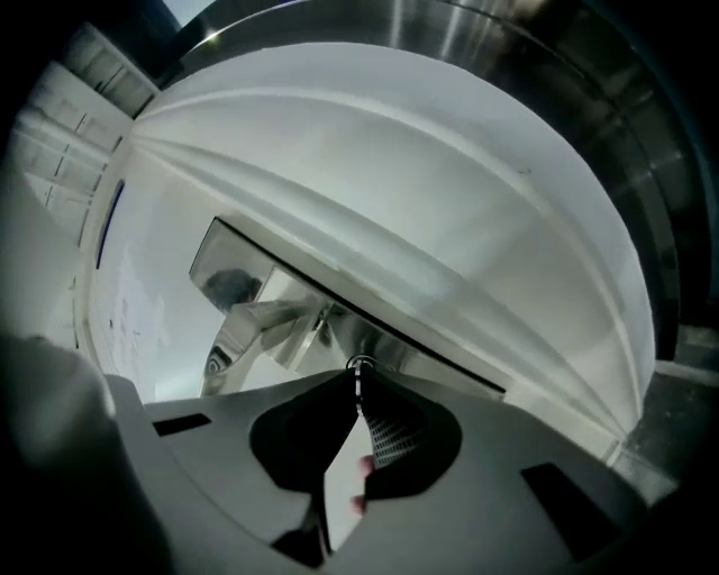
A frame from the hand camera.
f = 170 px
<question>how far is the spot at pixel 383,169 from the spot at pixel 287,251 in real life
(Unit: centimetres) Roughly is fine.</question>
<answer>9 centimetres.</answer>
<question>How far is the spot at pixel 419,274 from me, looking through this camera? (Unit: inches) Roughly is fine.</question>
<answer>4 inches.</answer>
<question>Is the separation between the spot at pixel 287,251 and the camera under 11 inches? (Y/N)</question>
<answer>Y.</answer>
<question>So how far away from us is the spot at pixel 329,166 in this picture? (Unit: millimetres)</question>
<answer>89 millimetres.</answer>
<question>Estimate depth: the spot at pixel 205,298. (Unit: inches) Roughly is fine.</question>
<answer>5 inches.</answer>
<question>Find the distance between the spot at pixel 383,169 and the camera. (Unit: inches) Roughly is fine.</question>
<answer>3 inches.</answer>
